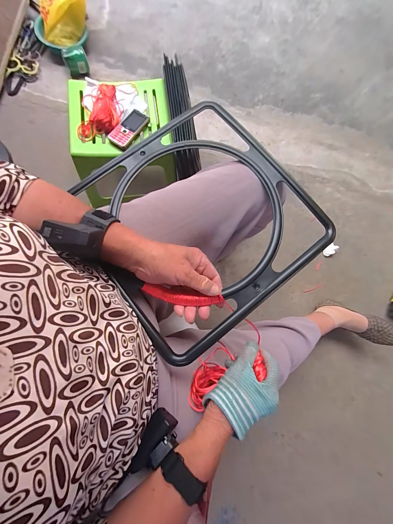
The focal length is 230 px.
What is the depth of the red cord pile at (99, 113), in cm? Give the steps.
Edge pixels: (112, 84), (86, 142)
Actual size ~ 18.0 cm
Apparent size = sqrt((112 - 86)**2 + (142 - 84)**2) = 64 px
Depth = focal length * actual size / apparent size = 230 * 18.0 / 64 = 64.7 cm
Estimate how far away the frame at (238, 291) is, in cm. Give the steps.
Edge pixels: (120, 292), (280, 163)
Actual size ~ 31.8 cm
Apparent size = sqrt((280 - 120)**2 + (292 - 163)**2) = 206 px
Depth = focal length * actual size / apparent size = 230 * 31.8 / 206 = 35.5 cm
